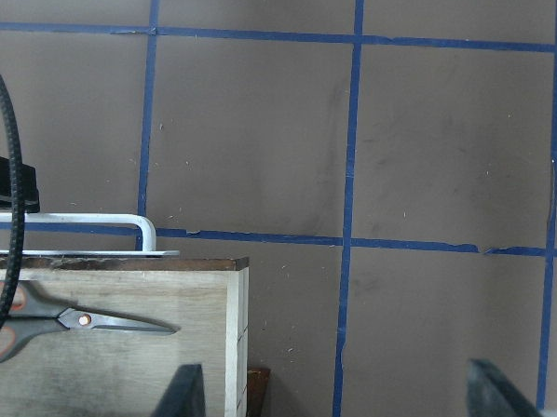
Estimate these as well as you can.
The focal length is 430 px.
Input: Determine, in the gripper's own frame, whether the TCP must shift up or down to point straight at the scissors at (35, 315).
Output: Down
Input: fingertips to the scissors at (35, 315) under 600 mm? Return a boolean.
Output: True
